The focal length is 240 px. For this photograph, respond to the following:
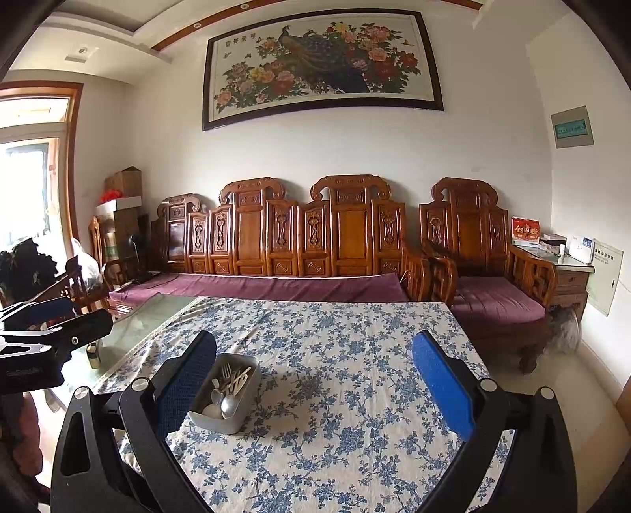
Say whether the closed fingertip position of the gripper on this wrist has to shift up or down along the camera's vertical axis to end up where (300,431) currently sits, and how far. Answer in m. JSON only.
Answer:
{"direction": "down", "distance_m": 0.284}

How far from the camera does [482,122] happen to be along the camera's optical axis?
1.197 metres

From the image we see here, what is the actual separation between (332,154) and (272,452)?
1.600 meters

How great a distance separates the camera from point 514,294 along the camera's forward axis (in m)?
1.018

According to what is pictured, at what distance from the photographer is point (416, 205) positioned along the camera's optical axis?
1481 mm

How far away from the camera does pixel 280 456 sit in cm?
33.4

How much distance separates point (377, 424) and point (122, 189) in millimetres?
2442

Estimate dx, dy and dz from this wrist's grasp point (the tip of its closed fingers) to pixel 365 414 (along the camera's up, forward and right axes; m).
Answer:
(-0.267, 0.296, 0.104)

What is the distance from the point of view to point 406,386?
48.6 cm

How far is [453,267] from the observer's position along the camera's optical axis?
91.7 cm

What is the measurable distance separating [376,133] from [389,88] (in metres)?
0.362

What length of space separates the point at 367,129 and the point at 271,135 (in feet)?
2.210

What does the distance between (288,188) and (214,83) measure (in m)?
1.162

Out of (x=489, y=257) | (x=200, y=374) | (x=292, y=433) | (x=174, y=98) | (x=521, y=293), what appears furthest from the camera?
(x=174, y=98)

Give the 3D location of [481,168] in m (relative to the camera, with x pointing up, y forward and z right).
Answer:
(0.683, 1.301, 1.171)

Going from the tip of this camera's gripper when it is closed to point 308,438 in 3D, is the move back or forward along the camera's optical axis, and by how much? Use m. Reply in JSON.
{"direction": "forward", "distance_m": 0.248}

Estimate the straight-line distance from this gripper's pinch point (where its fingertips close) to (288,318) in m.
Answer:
0.730

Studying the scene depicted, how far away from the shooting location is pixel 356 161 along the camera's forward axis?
1484 millimetres

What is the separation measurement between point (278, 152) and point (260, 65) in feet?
2.533

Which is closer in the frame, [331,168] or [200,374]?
[200,374]

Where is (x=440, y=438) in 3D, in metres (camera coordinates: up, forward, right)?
(-0.327, 0.329, 0.241)

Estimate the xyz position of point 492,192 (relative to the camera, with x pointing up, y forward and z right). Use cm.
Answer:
(51.1, 128.8, 123.3)

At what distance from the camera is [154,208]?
6.125ft

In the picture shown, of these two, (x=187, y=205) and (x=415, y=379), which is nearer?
(x=415, y=379)

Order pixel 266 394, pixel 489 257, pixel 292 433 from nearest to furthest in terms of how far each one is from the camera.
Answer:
pixel 292 433 → pixel 266 394 → pixel 489 257

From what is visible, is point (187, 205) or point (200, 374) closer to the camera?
point (200, 374)

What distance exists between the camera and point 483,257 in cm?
134.6
